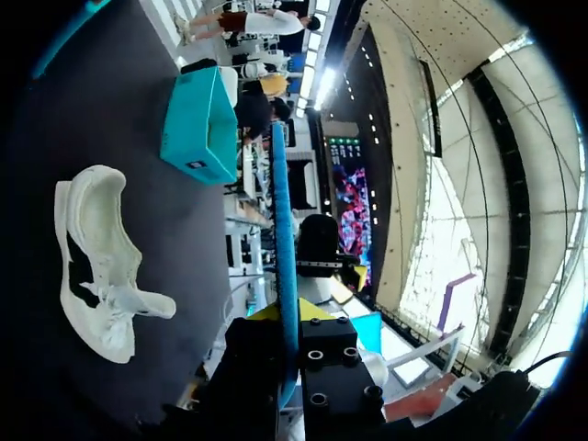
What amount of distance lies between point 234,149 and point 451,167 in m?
6.06

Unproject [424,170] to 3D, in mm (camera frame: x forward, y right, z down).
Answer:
(4635, 3912, -1630)

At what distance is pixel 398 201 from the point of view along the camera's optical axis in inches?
219.37

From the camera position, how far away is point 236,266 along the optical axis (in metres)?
3.48

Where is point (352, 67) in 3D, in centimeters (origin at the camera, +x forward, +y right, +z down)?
(525.7, 227.0, -594.6)

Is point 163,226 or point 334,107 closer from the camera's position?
point 163,226

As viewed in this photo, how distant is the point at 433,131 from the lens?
14.028 feet

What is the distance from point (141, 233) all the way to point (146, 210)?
0.186 ft

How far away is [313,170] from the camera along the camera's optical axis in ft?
22.60

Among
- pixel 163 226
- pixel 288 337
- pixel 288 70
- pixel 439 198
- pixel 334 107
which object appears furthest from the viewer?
pixel 334 107

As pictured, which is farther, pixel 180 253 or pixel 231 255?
pixel 231 255

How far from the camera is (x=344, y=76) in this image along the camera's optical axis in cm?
572.6

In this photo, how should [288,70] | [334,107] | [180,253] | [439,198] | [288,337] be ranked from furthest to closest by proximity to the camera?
[334,107], [288,70], [439,198], [180,253], [288,337]

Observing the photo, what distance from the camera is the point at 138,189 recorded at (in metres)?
0.32

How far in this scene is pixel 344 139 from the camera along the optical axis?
666.4 centimetres

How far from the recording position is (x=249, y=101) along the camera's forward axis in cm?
156.2

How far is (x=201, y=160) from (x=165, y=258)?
281mm

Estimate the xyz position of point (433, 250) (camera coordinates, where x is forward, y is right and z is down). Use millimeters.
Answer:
(4342, 3925, 695)

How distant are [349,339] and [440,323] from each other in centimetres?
256.7

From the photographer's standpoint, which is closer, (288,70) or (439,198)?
(439,198)

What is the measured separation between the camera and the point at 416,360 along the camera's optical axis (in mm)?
2097

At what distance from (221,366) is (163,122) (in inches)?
22.30

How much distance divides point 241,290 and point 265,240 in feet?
5.83
